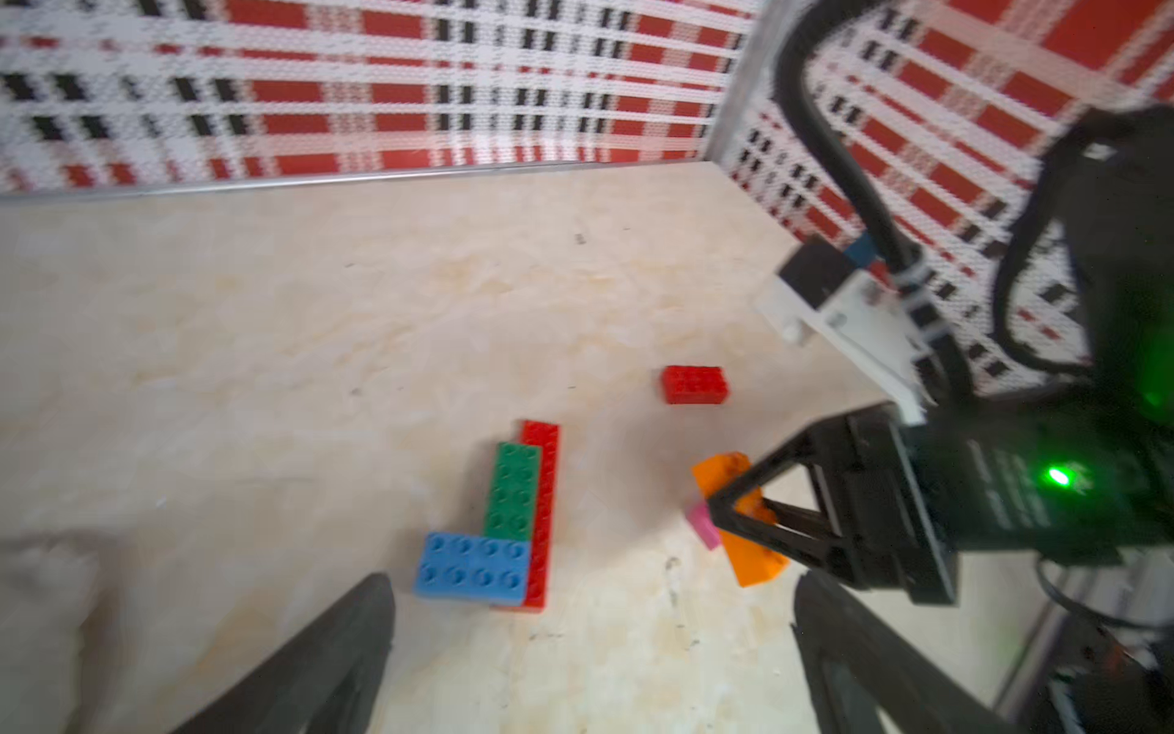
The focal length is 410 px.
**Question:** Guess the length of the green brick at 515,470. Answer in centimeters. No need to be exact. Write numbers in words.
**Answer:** Six centimetres.

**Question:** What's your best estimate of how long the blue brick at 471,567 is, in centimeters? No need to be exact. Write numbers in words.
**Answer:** Six centimetres.

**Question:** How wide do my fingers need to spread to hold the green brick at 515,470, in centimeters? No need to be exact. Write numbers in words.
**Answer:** Three centimetres.

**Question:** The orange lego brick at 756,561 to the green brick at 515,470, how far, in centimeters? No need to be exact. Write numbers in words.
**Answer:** Sixteen centimetres.

